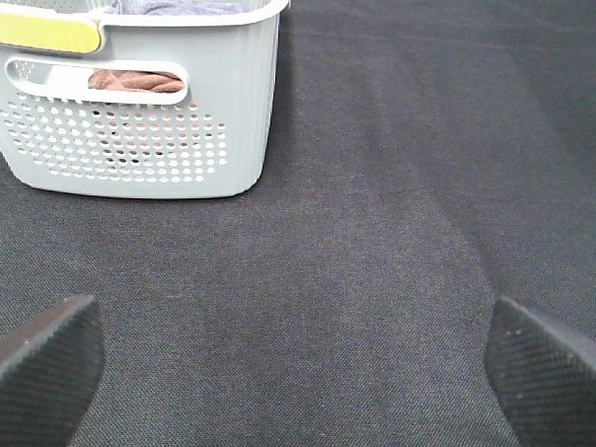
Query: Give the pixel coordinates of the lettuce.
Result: Can't see any lettuce.
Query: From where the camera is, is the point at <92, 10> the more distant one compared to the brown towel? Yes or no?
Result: Yes.
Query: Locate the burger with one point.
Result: Burger not found.
